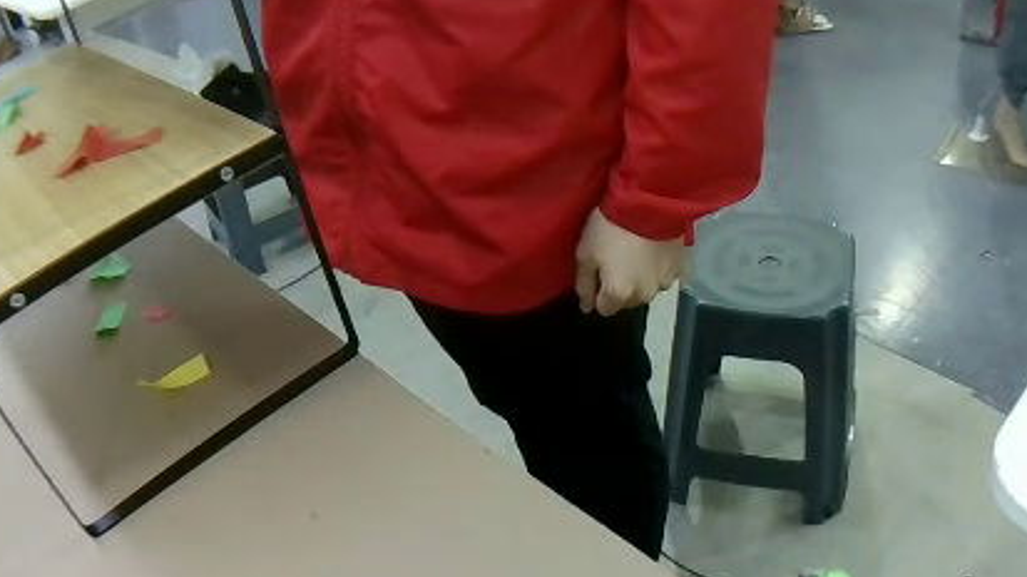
Looking at this photo, is the wooden board near [3, 227] or the dark stool farther from where the picture was taken?
1. the wooden board
2. the dark stool
-> 2.
Edge to edge, how wide is the dark stool?
1. 0.28 metres
2. 1.29 metres
3. 0.60 metres
4. 0.13 metres
-> 1.
Measure longest side of the dark stool.
1. 0.28 metres
2. 0.68 metres
3. 0.18 metres
4. 0.44 metres
-> 4.
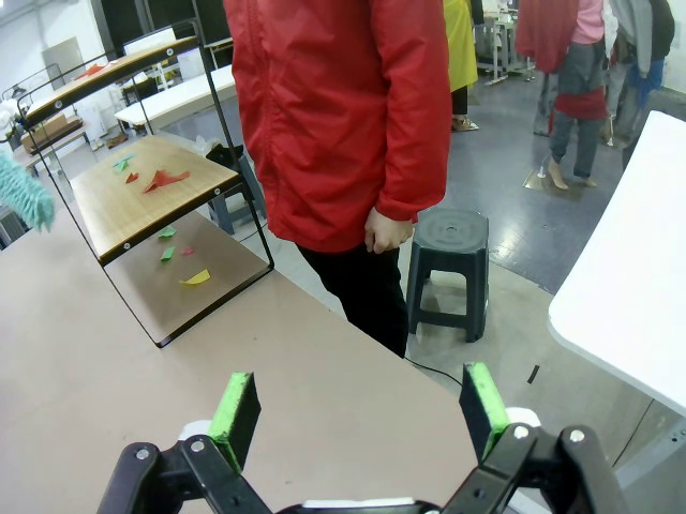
Looking at this photo, is the wooden board near [122, 214] or the red jacket near [344, 90] farther from where the picture was taken?
1. the red jacket
2. the wooden board
-> 1.
